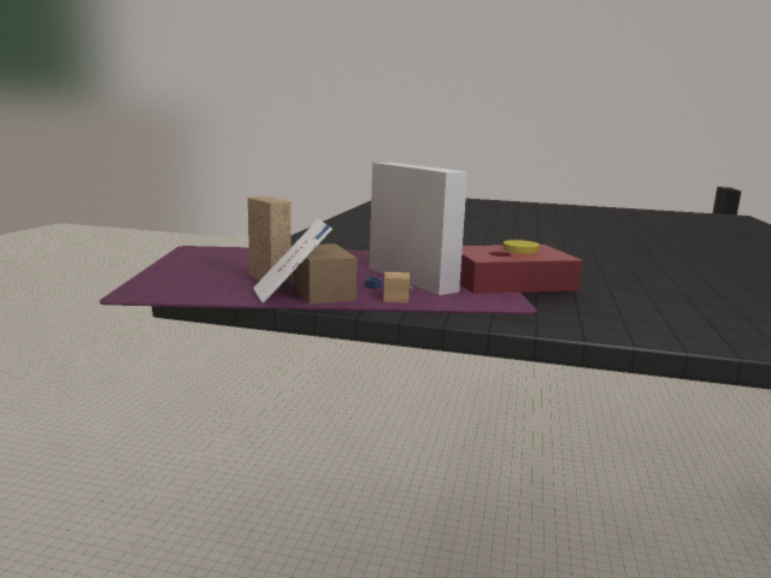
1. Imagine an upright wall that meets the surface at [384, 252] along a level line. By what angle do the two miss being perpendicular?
90 degrees
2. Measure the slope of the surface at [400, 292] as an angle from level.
90 degrees
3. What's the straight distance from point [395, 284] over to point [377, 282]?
6.5 cm
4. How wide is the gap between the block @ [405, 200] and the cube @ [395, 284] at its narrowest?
3.6 cm
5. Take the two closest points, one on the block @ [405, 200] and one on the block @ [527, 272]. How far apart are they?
1.5 cm
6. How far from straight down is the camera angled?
75 degrees
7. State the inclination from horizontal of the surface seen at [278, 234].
90 degrees
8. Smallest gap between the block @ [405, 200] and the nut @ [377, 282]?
3.9 cm
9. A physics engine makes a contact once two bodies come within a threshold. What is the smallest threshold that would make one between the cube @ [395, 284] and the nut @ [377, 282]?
3.0 cm
